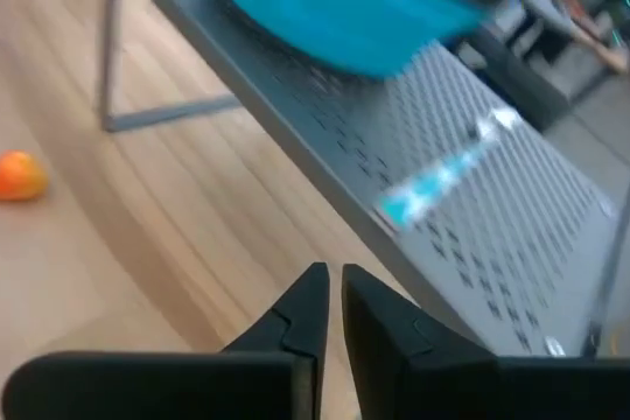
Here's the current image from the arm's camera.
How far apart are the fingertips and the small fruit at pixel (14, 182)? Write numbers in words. twenty-four centimetres
